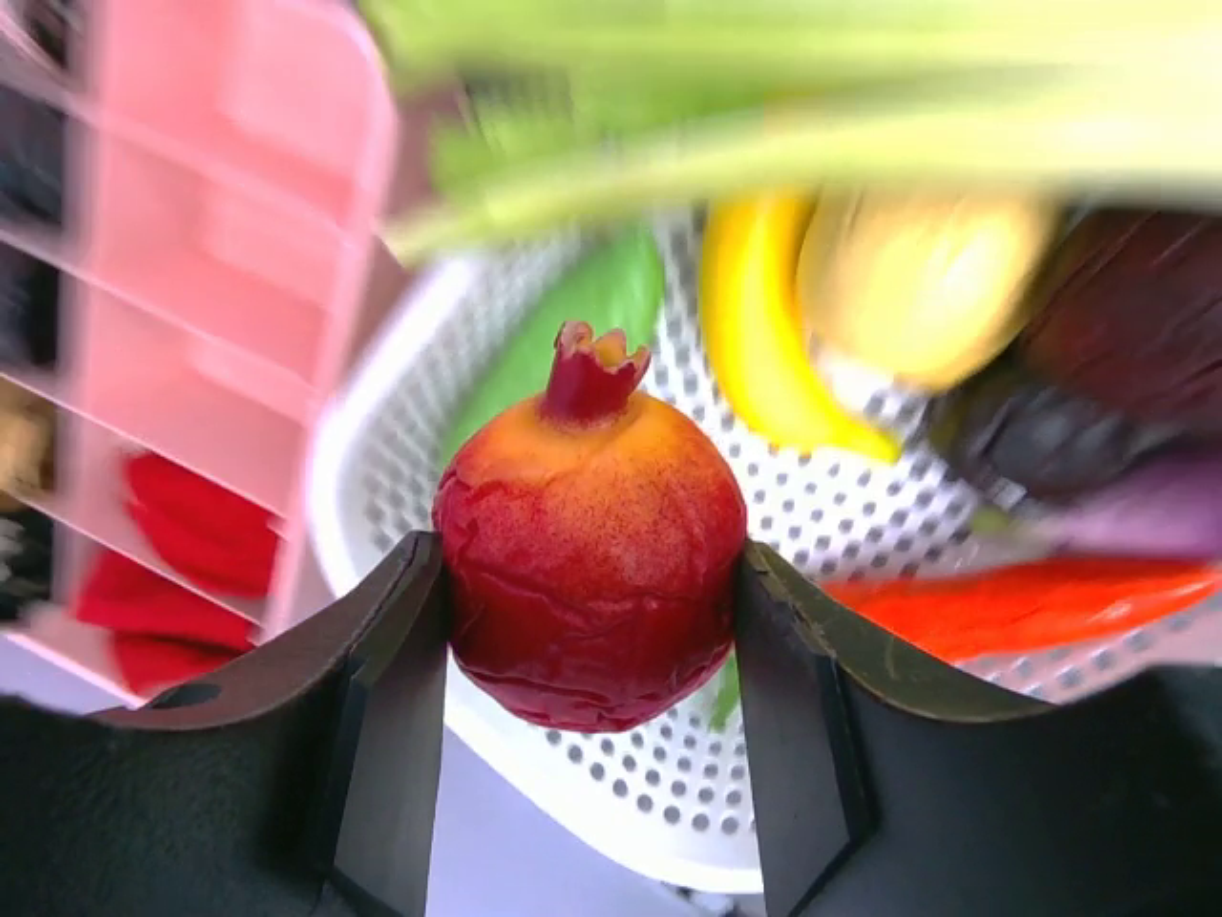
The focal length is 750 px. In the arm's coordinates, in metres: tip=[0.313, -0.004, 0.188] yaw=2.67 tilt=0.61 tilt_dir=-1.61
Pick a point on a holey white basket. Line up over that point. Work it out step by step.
Holey white basket: pixel (655, 797)
Where the gripper would land: (596, 554)
Offset right in the picture ≈ -0.009 m (as if seen from straight overhead; perspective puts the point's pixel right of the landing spot)
Offset up in the picture ≈ -0.162 m
Picture right, in the arm's axes = (cos(yaw), sin(yaw)) = (cos(2.67), sin(2.67)) = (-0.891, 0.454)
Picture up, in the arm's axes = (-sin(yaw), cos(yaw)) = (-0.454, -0.891)
Move = offset right × picture right + offset up × picture up = -0.009 × (-0.891, 0.454) + (-0.162) × (-0.454, -0.891) = (0.082, 0.140) m
Target = tip + move = (0.313, -0.004) + (0.082, 0.140) = (0.395, 0.136) m
Distance to move = √(0.082² + 0.140²) = 0.162 m
Already lined up (within 0.02 m)? 0.162 ≥ 0.02, so no
